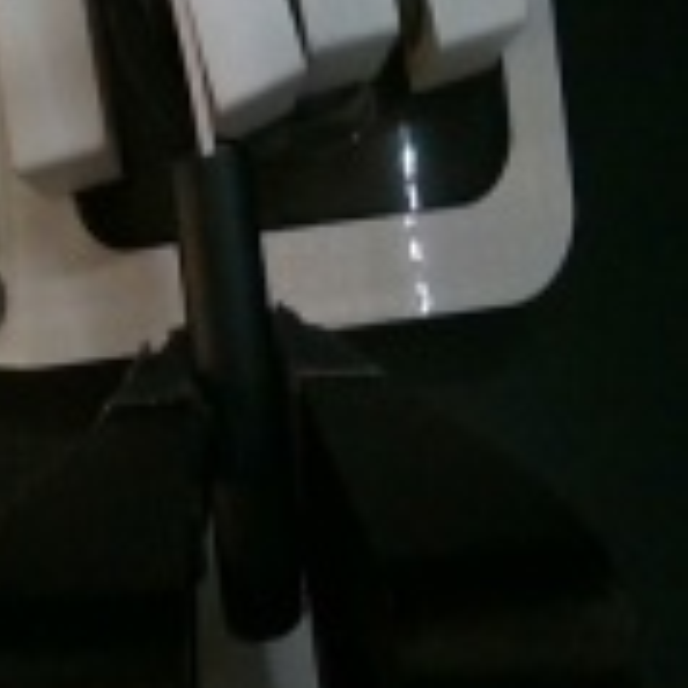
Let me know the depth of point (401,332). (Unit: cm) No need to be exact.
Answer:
Roughly 29 cm from the viewpoint.
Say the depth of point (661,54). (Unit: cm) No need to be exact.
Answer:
Maybe 31 cm.
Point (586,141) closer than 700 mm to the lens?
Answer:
yes
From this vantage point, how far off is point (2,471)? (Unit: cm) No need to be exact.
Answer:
Looks like 28 cm.
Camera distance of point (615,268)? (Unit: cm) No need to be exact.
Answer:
The depth is 30 cm.
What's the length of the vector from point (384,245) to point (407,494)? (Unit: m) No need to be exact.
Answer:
Looks like 0.19 m.
